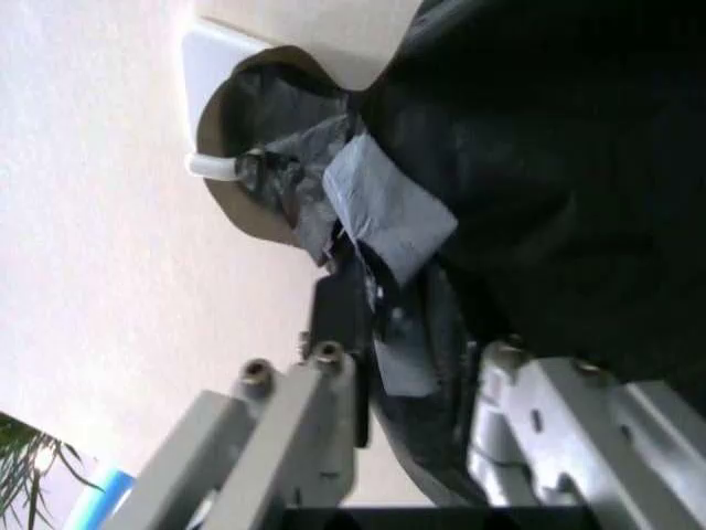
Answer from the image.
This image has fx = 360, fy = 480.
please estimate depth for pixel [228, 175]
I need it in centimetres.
14.2
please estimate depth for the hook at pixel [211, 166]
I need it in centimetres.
14.2
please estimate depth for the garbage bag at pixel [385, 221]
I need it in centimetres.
12.4
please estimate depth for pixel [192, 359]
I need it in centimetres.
30.8
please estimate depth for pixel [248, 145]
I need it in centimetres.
14.3
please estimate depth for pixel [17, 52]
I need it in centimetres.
19.8
